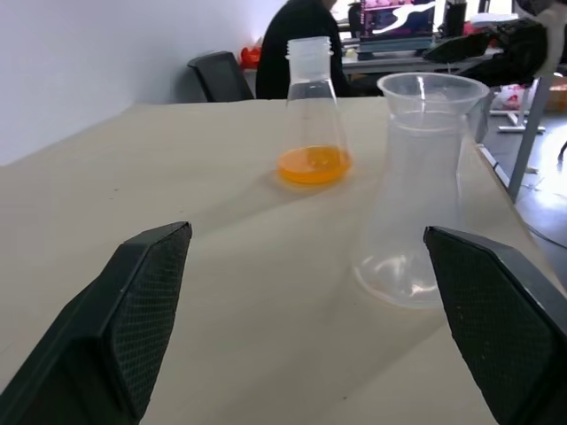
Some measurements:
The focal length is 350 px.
How far does the camera sit from the spot at pixel [120, 404]? Report lengths in cm. Answer in a sentence.

It's 6.3 cm away.

Checking: how far is the spot at pixel [165, 319] from my camera right now? Report lengths in cm. Answer in a sentence.

It's about 7.9 cm away.

what depth is the spot at pixel [546, 405] at
Report lengths in cm. Tell me briefly.

Somewhere near 5.9 cm.

Distance of the spot at pixel [152, 111] from the lens? Report lengths in cm. Tell me briefly.

Maybe 86.1 cm.

Could you estimate how far the spot at pixel [520, 307] is from the camera? Report lengths in cm. Tell me briefly.

Depth: 6.3 cm.

What's the camera's distance to the spot at pixel [137, 295]? Report lengths in cm. Tell me briefly.

Somewhere near 6.5 cm.

dist the spot at pixel [546, 405] to the spot at pixel [137, 295]? Report lengths in cm. Tell me briefly.

roughly 7.4 cm

